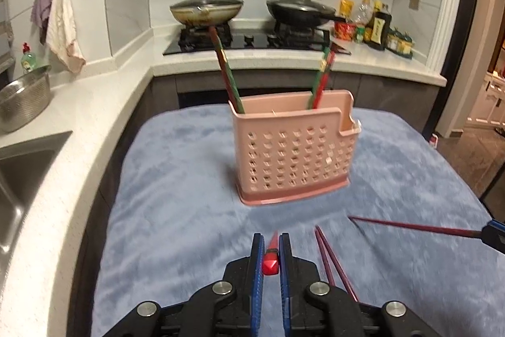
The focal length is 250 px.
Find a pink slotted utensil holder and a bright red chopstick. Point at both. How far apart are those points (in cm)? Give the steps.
Pink slotted utensil holder: at (293, 151), depth ≈ 33.3 cm
Bright red chopstick: at (396, 224), depth ≈ 34.7 cm
Difference in the image plane ≈ 19.8 cm
Depth difference = 34.7 - 33.3 = 1.4 cm
Straight-line distance = √(difference in the image plane² + depth difference²) = √(19.8² + 1.4²) = 19.8 cm
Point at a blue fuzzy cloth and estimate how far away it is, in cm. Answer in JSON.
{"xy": [180, 220], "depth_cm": 34.3}
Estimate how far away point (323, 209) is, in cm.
37.2
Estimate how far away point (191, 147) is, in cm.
47.4
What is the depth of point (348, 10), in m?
1.17
